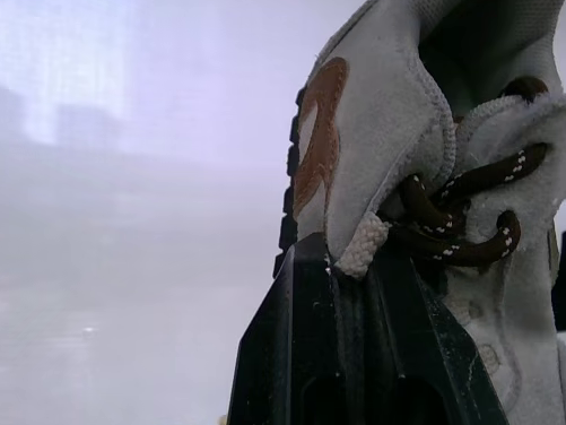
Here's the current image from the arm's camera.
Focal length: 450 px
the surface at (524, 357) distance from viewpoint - 90 millimetres.
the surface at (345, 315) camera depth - 75 millimetres.
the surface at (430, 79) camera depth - 80 millimetres.
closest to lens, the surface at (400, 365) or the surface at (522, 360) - The surface at (400, 365).
